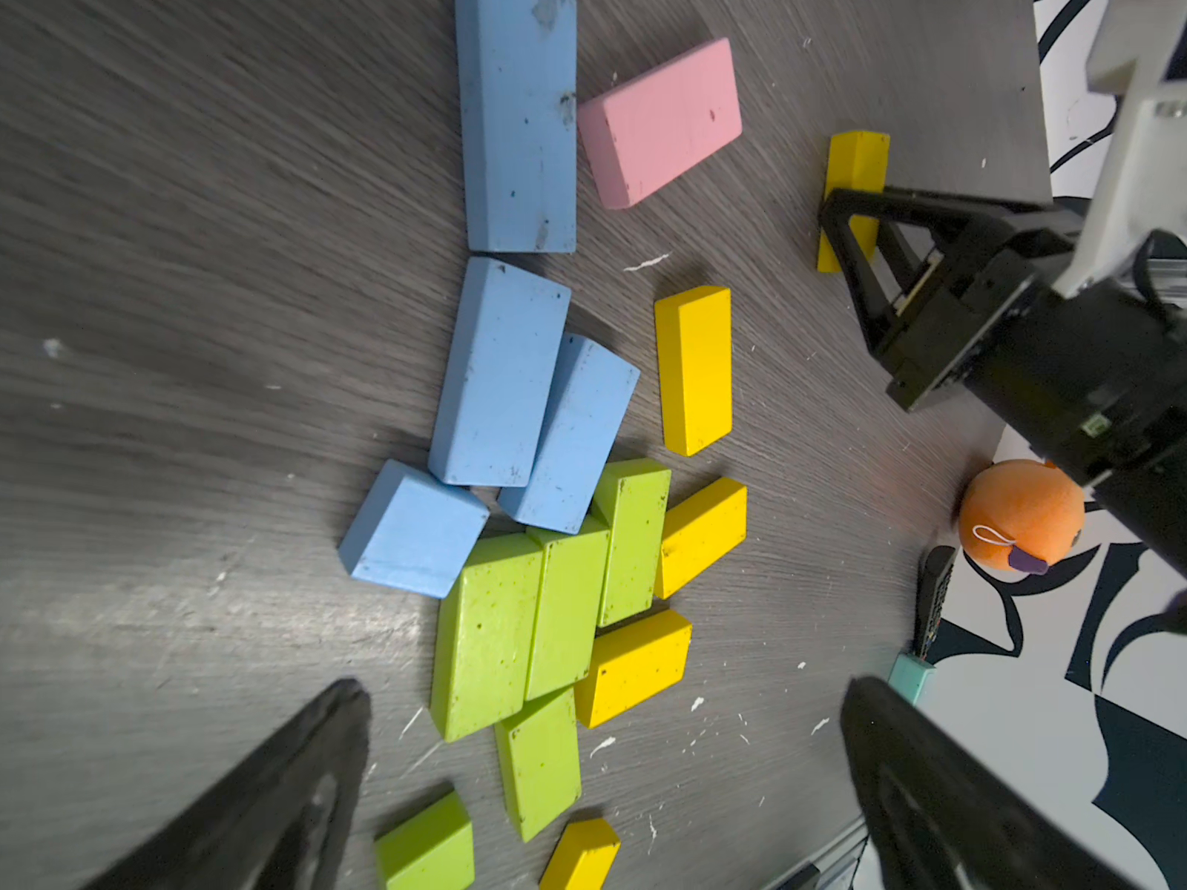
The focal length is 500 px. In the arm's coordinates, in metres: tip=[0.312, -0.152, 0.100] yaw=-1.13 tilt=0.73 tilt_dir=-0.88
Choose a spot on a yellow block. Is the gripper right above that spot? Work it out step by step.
Yellow block: pixel (690, 317)
Where the gripper would land: (439, 556)
Gap right in the image ≈ 0.107 m
Gap up in the image ≈ 0.058 m
Image right, in the arm's axes = (cos(yaw), sin(yaw)) = (cos(-1.13), sin(-1.13)) = (0.427, -0.904)
Image up, in the arm's axes = (-sin(yaw), cos(yaw)) = (0.904, 0.427)
Move = gap right × image right + gap up × image up = 0.107 × (0.427, -0.904) + 0.058 × (0.904, 0.427) = (0.098, -0.072) m
Goal = tip + move = (0.312, -0.152) + (0.098, -0.072) = (0.410, -0.224) m
Length of the move = √(0.098² + (-0.072)²) = 0.122 m
Lined up (within 0.02 m)? 0.122 ≥ 0.02, so no
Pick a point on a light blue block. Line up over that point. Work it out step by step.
Light blue block: pixel (418, 523)
Where the gripper would land: (439, 556)
Gap right in the image ≈ -0.005 m
Gap up in the image ≈ 0.011 m
Image right, in the arm's axes = (cos(yaw), sin(yaw)) = (cos(-1.13), sin(-1.13)) = (0.427, -0.904)
Image up, in the arm's axes = (-sin(yaw), cos(yaw)) = (0.904, 0.427)
Move = gap right × image right + gap up × image up = -0.005 × (0.427, -0.904) + 0.011 × (0.904, 0.427) = (0.008, 0.009) m
Goal = tip + move = (0.312, -0.152) + (0.008, 0.009) = (0.320, -0.143) m
Length of the move = √(0.008² + 0.009²) = 0.012 m
Lined up to begin with (within 0.02 m)? 0.012 < 0.02, so yes
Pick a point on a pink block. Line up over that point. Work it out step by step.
Pink block: pixel (665, 119)
Where the gripper would land: (439, 556)
Gap right in the image ≈ 0.086 m
Gap up in the image ≈ 0.117 m
Image right, in the arm's axes = (cos(yaw), sin(yaw)) = (cos(-1.13), sin(-1.13)) = (0.427, -0.904)
Image up, in the arm's axes = (-sin(yaw), cos(yaw)) = (0.904, 0.427)
Move = gap right × image right + gap up × image up = 0.086 × (0.427, -0.904) + 0.117 × (0.904, 0.427) = (0.142, -0.028) m
Goal = tip + move = (0.312, -0.152) + (0.142, -0.028) = (0.454, -0.180) m
Length of the move = √(0.142² + (-0.028)²) = 0.145 m
Lined up to begin with (within 0.02 m)? 0.145 ≥ 0.02, so no
